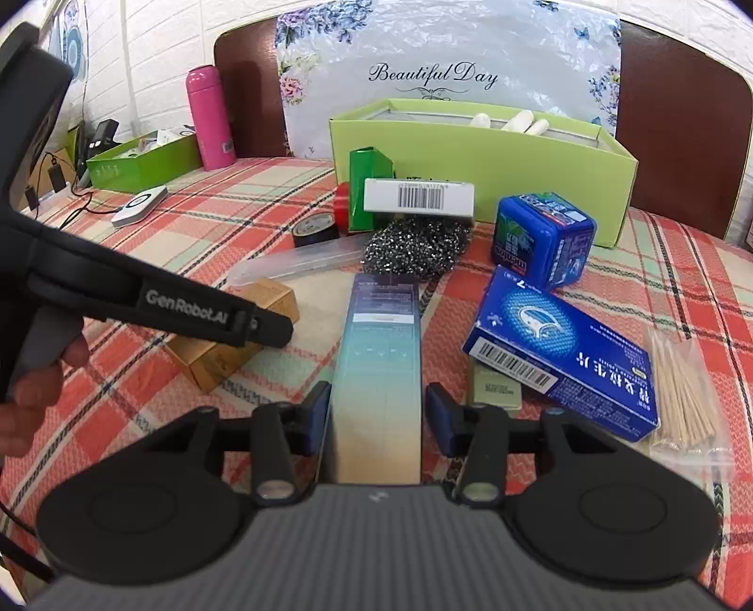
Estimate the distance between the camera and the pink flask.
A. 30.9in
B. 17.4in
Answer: B
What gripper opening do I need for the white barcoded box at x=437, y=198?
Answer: 0.8in
